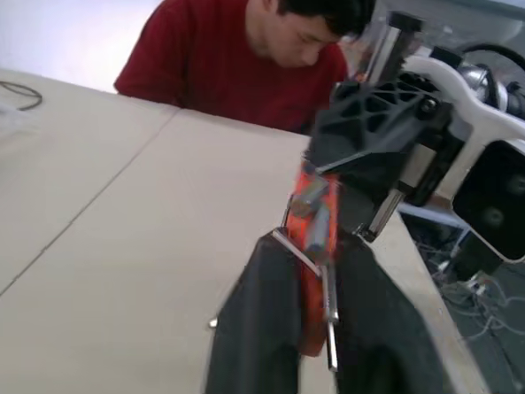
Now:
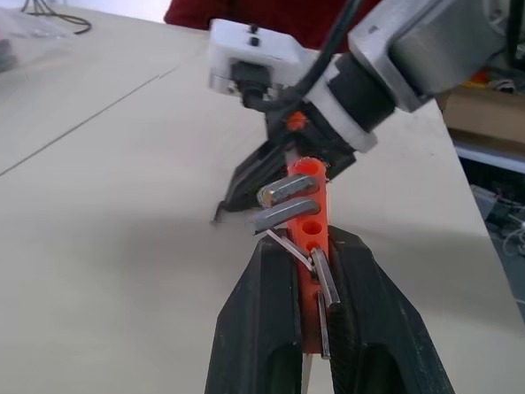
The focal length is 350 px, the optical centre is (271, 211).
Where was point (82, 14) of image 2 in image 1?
[28, 82]
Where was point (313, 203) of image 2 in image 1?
moved
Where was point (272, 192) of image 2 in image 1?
moved
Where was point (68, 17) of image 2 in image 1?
[12, 85]
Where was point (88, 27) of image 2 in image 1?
[38, 99]
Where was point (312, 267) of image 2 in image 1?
on the gripper
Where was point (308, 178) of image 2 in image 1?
moved
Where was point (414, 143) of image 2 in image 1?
hidden
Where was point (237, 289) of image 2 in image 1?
on the gripper
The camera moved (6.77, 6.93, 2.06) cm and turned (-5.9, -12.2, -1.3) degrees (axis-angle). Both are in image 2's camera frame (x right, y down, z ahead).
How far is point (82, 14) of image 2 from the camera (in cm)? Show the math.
Same point in image 1: (28, 82)
Lens distortion: too large to triangulate
Depth by eye ≈ 70.7 cm
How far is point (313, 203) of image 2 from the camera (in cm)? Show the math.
Same point in image 1: it moved, so can't triangulate
Depth by eye ≈ 8.4 cm
